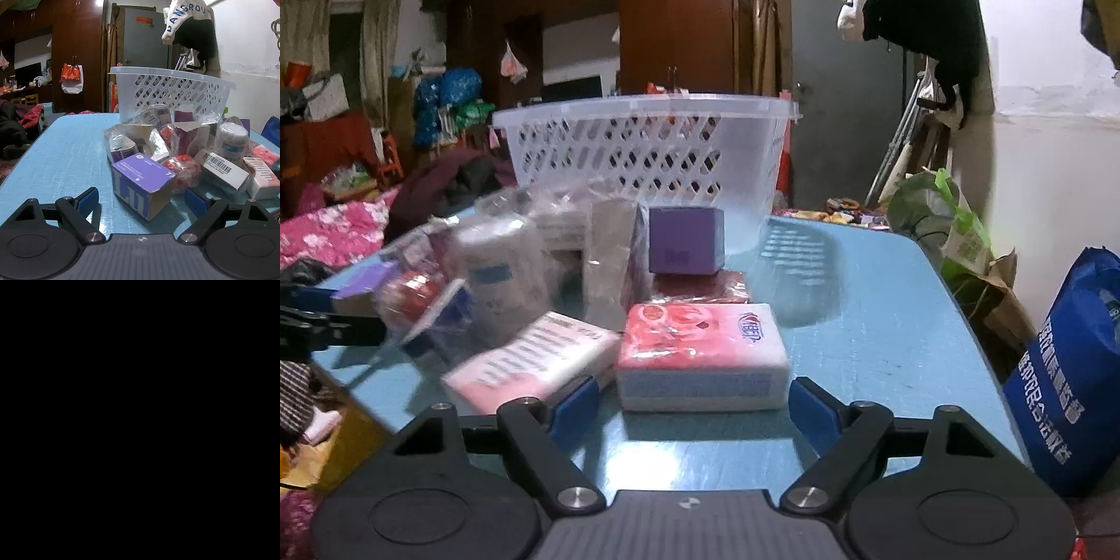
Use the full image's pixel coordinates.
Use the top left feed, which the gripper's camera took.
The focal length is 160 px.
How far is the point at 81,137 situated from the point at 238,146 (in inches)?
10.61

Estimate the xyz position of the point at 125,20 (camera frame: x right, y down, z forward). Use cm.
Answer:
(-24.3, -201.4, 213.1)

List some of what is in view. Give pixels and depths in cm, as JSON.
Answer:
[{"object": "red wrapped ball", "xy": [184, 170], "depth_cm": 15.8}, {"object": "purple box", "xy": [141, 179], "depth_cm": 13.6}, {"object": "white barcode box", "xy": [223, 170], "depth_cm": 16.6}, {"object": "blue counter", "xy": [66, 155], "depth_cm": 23.8}]

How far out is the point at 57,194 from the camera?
0.529 ft

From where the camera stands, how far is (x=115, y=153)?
0.17 metres

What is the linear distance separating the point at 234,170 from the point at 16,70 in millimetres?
3369

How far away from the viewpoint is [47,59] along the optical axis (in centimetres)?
233.8

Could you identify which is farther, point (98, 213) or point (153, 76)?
point (153, 76)

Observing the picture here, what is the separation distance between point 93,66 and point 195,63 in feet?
4.92

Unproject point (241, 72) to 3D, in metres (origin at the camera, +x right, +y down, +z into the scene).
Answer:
(0.706, -0.494, 0.891)

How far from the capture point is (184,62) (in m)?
1.67

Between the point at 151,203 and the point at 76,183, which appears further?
the point at 76,183

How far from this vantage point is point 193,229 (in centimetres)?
6.3

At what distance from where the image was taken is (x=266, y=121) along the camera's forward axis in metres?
0.72

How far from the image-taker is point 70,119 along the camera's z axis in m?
0.40

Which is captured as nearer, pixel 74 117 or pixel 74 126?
pixel 74 126

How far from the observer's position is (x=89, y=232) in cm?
6.1

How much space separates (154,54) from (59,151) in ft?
8.88
